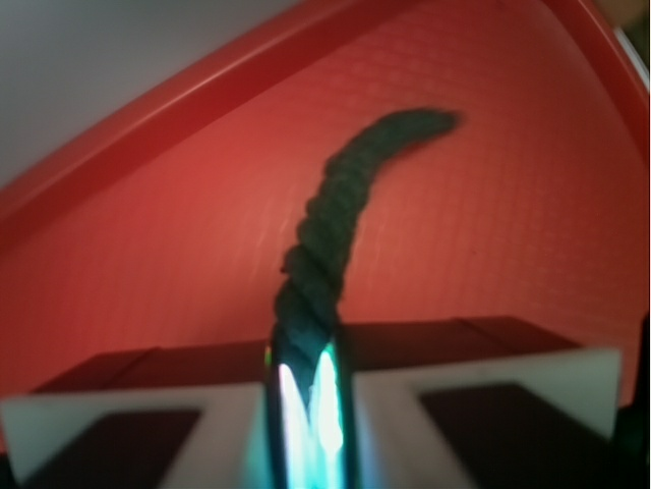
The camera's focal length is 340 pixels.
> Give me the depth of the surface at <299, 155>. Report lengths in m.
0.141 meters
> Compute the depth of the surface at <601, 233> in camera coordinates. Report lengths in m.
0.150 meters
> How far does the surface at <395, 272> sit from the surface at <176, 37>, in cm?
13.3 centimeters
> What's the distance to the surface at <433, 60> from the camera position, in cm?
14.4 centimeters
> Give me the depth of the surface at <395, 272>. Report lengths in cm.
14.4 centimeters
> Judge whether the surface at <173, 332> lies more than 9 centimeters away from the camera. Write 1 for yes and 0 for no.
1
